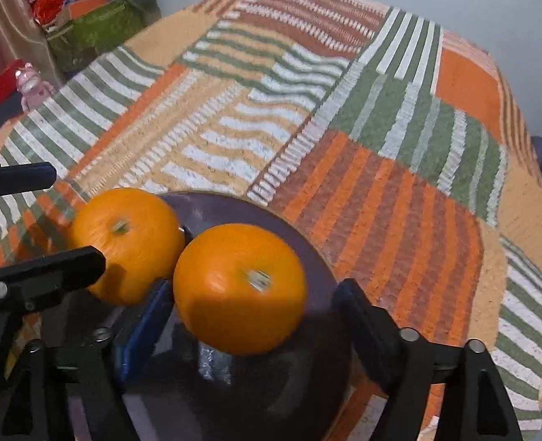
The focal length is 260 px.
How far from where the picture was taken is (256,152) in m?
0.196

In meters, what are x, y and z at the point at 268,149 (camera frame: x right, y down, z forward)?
(-0.002, -0.056, 0.197)

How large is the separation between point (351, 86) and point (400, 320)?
228mm

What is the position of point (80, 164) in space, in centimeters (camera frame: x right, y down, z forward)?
(-19.5, -5.8, 20.8)

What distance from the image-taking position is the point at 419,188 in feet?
0.636

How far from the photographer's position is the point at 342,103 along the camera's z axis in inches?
9.02

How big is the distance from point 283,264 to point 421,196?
146 millimetres

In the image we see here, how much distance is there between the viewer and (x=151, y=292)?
9.5 centimetres

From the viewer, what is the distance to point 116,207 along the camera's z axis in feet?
0.387

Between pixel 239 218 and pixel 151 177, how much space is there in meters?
0.088

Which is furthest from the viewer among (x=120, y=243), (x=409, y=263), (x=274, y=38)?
(x=274, y=38)

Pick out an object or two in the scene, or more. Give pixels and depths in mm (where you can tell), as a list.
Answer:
- pink toy (29, 82)
- green box (93, 31): 777 mm

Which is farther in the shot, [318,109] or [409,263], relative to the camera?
[318,109]

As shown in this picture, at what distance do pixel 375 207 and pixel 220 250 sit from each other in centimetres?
12.3

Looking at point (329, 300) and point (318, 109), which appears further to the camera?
point (318, 109)

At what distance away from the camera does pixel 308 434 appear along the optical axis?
0.094m

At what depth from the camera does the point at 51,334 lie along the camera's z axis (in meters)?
0.118

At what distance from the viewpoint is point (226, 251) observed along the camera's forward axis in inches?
4.44
